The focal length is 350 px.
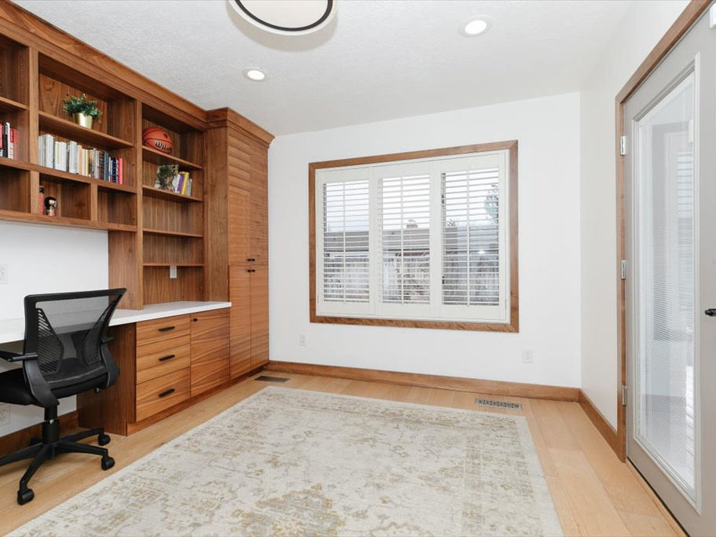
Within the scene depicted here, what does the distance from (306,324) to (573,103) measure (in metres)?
3.29

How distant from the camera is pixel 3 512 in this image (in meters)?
1.64

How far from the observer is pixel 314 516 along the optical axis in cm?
163

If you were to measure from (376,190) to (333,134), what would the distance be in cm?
84

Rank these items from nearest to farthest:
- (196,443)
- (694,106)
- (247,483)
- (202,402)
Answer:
1. (694,106)
2. (247,483)
3. (196,443)
4. (202,402)

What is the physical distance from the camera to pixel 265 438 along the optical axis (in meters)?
2.36

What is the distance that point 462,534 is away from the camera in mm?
1516

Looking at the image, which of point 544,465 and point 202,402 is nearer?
point 544,465

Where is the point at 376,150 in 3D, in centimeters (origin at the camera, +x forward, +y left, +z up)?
(369, -19, 123)

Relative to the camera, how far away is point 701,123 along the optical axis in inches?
54.7

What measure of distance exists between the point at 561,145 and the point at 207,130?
3.29 metres

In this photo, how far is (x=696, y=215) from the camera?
4.69ft

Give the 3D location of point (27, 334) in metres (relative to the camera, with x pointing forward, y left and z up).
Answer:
(1.73, 1.65, -0.33)

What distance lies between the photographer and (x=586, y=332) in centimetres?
290

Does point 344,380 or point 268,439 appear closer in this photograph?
point 268,439

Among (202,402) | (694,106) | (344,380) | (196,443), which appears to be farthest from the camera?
(344,380)

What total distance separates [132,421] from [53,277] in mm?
1157

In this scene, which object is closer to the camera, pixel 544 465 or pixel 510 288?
pixel 544 465

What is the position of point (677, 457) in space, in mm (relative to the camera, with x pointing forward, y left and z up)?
(1579, -1402, -829)

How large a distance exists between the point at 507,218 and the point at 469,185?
462mm

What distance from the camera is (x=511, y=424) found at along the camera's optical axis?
8.58 feet

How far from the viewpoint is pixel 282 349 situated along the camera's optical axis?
4.00 metres

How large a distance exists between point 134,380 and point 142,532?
116cm
